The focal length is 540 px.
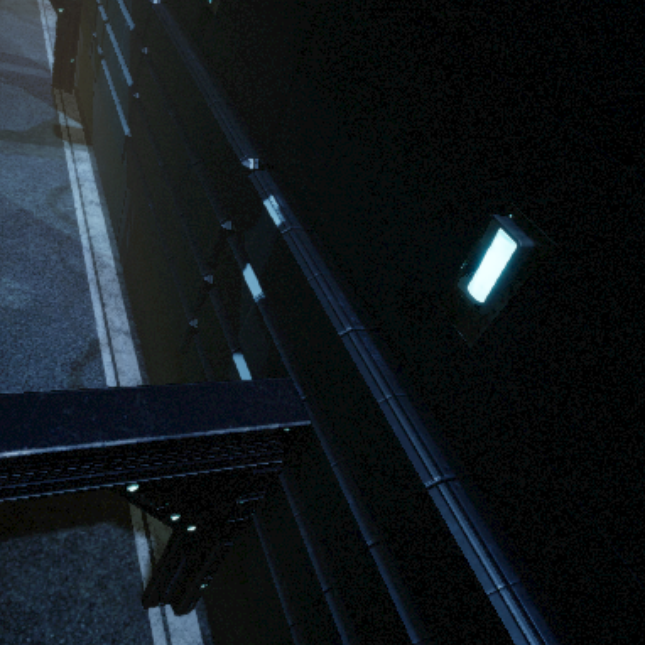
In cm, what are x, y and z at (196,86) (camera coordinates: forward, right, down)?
(792, -192, -354)

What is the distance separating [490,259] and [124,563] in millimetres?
7525

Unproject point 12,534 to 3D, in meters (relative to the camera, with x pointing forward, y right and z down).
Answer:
(7.82, -4.75, 3.24)

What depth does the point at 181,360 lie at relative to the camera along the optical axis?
9200 mm

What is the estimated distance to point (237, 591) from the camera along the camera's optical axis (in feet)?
23.9

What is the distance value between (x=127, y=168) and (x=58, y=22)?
960cm

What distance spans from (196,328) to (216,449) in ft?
12.1

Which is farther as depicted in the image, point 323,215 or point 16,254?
point 16,254

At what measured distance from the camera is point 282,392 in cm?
535

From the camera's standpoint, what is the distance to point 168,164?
29.9 feet

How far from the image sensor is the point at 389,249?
465 centimetres

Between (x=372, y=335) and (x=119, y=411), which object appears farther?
(x=372, y=335)

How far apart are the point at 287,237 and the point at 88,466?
9.74ft

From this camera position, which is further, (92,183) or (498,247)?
(92,183)

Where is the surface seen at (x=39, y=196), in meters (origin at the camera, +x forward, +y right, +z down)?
(13.77, -7.66, -3.39)

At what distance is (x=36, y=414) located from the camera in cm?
408

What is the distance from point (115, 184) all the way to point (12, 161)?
11.7 feet

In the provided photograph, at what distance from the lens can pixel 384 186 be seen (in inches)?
185

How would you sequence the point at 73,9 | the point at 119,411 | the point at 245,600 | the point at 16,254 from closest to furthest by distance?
1. the point at 119,411
2. the point at 245,600
3. the point at 16,254
4. the point at 73,9

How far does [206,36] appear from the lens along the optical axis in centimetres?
813

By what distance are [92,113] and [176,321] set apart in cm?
1143

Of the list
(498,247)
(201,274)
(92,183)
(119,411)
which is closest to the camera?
(498,247)

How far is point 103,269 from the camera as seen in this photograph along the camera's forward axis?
12773 millimetres
